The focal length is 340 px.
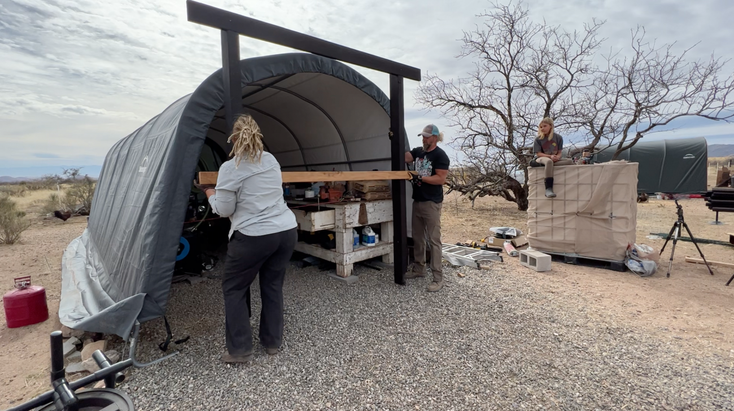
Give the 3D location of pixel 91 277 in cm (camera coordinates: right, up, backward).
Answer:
(-349, -91, -436)

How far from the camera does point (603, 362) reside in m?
2.85

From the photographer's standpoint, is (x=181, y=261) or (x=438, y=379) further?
(x=181, y=261)

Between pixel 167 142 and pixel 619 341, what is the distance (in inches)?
190

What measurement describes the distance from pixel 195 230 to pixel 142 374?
329cm

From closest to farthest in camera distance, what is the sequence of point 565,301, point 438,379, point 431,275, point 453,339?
point 438,379, point 453,339, point 565,301, point 431,275

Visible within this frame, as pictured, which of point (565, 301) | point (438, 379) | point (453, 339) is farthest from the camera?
point (565, 301)

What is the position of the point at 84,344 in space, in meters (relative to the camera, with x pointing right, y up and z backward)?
(-2.68, -1.32, -3.27)

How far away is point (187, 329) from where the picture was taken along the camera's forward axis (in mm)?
3549

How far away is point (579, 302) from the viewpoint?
4.16 meters

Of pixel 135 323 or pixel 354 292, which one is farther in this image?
pixel 354 292

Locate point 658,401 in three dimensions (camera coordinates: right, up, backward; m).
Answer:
(2.01, -1.35, -2.38)

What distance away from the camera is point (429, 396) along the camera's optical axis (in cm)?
245

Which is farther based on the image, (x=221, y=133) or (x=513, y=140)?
(x=513, y=140)

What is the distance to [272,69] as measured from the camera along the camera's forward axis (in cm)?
365

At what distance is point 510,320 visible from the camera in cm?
366

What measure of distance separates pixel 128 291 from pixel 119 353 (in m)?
0.54

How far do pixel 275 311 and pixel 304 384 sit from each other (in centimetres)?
67

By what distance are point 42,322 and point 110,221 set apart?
1.51 metres

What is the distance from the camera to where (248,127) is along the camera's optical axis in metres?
2.67

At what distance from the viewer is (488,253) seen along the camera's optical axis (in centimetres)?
618

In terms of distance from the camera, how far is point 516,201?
12469mm

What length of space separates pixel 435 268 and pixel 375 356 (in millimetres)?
1933
